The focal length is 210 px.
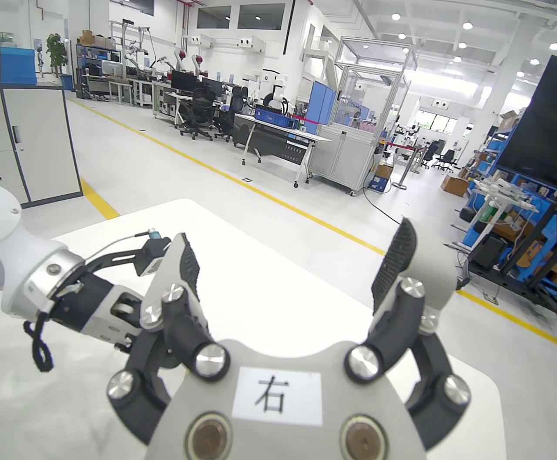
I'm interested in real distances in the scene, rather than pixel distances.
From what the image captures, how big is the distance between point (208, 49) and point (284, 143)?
5763mm

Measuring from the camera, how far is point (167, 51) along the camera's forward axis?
5.86m

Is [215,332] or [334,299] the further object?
[334,299]

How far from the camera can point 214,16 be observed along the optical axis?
5875mm

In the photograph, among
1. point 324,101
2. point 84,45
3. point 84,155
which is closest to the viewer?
point 84,155

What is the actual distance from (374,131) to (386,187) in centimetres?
144.0

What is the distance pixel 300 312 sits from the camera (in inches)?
17.39

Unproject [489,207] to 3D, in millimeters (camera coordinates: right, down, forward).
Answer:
(2895, -164, 2757)

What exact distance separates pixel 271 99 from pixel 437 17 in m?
4.58

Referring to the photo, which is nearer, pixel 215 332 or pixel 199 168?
pixel 215 332

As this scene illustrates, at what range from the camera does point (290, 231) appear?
6.635 ft

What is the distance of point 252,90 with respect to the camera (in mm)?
4486

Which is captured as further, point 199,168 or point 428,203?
point 428,203

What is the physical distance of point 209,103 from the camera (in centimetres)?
430.4

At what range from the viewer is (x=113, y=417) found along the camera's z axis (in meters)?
0.24

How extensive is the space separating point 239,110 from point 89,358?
4.88 m

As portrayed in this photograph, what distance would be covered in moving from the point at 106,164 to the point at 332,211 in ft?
9.47

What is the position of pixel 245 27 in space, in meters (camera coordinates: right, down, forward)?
(-1.144, -5.835, 5.933)

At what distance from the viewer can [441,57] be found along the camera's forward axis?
5.36 m

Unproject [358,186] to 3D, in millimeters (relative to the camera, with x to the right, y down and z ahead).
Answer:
(1202, -527, 3276)

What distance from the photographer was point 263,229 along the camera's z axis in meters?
1.96

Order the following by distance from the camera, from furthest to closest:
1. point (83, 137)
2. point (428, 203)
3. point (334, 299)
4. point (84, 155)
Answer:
point (428, 203)
point (83, 137)
point (84, 155)
point (334, 299)

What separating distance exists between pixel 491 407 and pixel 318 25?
27.695 ft
